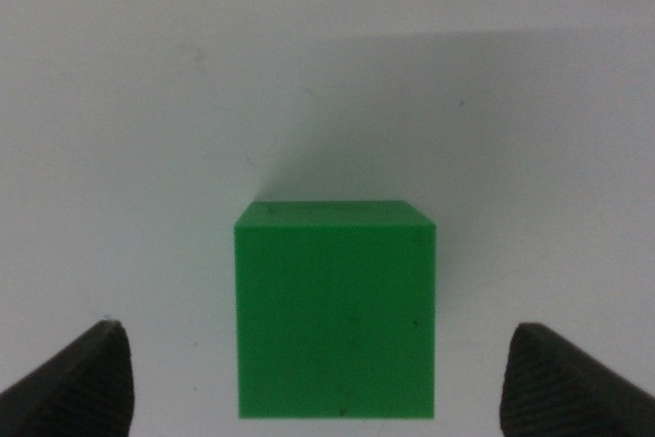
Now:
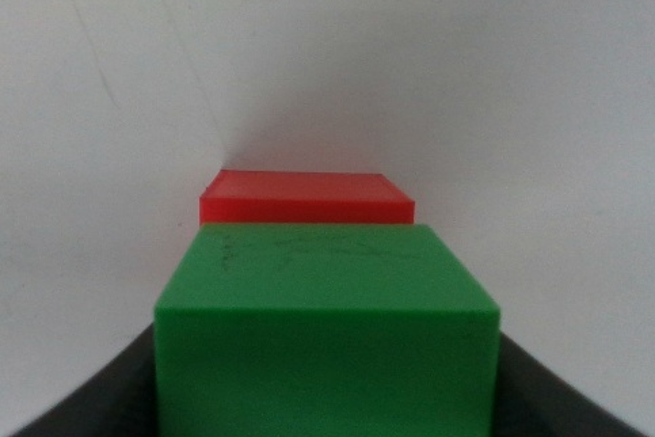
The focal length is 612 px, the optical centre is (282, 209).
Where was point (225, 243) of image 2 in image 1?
moved
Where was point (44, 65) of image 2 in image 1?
out of view
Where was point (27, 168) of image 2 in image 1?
out of view
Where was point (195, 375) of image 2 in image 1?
moved
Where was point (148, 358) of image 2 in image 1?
on the gripper
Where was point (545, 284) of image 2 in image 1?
out of view
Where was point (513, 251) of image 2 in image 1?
out of view
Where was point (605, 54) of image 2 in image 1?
out of view
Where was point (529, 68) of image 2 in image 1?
out of view
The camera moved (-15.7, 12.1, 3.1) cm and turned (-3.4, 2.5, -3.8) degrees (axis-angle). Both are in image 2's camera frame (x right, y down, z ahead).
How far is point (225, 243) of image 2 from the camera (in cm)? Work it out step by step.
Same point in image 1: it moved, so can't triangulate
Depth ≈ 12.3 cm
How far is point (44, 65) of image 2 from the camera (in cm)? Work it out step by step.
Same point in image 1: out of view, so can't triangulate
Depth ≈ 17.8 cm
